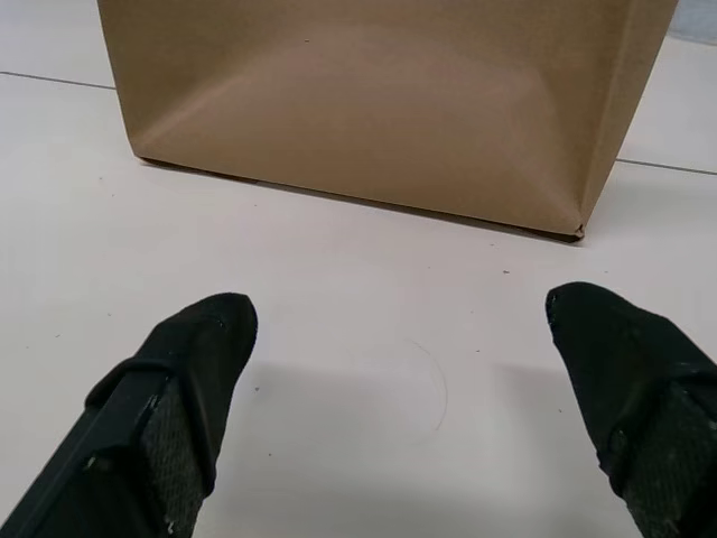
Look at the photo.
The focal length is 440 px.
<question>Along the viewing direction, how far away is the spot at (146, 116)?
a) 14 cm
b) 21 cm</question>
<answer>b</answer>
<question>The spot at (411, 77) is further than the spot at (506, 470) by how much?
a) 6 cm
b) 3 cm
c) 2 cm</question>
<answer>a</answer>
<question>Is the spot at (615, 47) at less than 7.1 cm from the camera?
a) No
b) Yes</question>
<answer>a</answer>
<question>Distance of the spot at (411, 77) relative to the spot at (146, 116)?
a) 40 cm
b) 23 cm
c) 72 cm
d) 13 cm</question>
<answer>d</answer>
